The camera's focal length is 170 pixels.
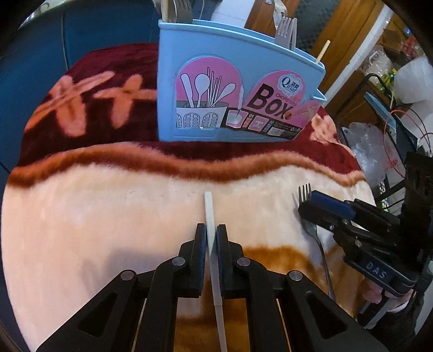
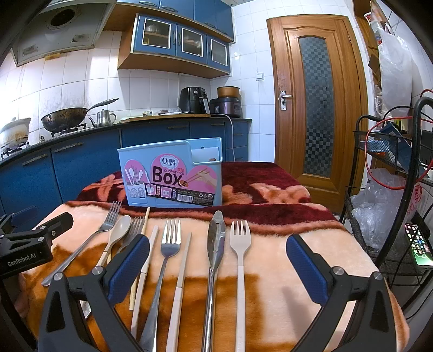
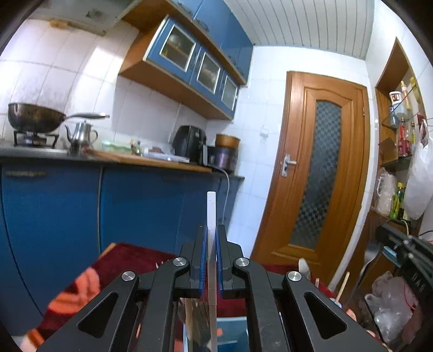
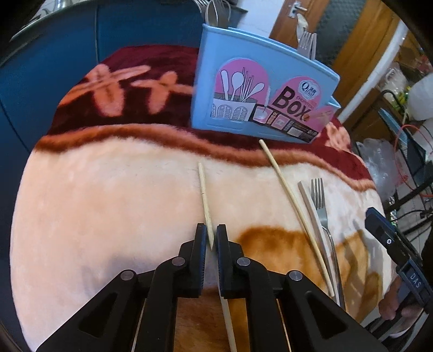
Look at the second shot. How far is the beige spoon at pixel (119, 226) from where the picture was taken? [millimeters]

Somewhere near 207 millimetres.

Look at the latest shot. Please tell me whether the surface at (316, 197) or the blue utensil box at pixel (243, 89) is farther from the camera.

The surface at (316, 197) is further away.

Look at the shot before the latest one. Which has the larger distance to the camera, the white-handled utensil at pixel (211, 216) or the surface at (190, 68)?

The surface at (190, 68) is more distant.

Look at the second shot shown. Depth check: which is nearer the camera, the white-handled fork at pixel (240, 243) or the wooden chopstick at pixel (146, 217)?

The white-handled fork, by the look of it.

